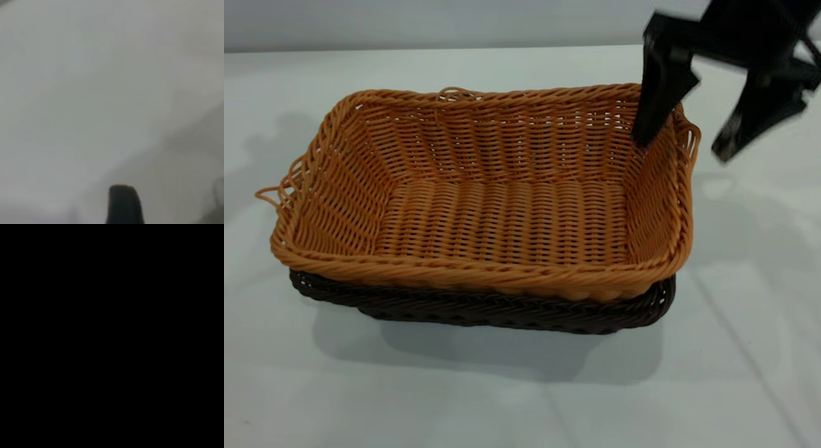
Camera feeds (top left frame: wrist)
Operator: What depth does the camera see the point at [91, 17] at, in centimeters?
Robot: It's roughly 45.2 centimeters from the lens.
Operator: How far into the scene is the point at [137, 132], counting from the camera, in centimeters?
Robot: Looks like 41.8 centimeters.
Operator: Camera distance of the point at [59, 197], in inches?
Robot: 15.4 inches, roughly.
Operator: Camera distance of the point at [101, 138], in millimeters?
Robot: Maybe 414 millimeters.
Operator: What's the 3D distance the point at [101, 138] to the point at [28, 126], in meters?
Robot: roughly 0.070 meters
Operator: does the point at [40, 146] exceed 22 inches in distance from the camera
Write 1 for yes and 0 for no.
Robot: 0
